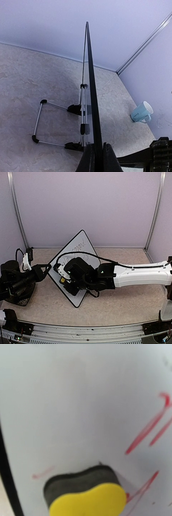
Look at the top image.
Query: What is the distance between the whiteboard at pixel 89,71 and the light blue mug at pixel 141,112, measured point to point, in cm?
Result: The estimated distance from the light blue mug at pixel 141,112 to the whiteboard at pixel 89,71 is 56.5 centimetres.
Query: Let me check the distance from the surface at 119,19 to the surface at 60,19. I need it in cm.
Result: The actual distance between the surface at 119,19 and the surface at 60,19 is close to 32.9 centimetres.
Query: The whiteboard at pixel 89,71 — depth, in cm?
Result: The range from the camera to the whiteboard at pixel 89,71 is 14.3 centimetres.
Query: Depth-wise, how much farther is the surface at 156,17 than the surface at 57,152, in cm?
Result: The depth gap between the surface at 57,152 and the farther surface at 156,17 is 35.6 centimetres.
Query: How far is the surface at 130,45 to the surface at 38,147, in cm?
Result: The surface at 130,45 and the surface at 38,147 are 82.9 centimetres apart.
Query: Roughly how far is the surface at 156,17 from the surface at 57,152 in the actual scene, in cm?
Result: The distance separating the surface at 156,17 and the surface at 57,152 is roughly 93.5 centimetres.
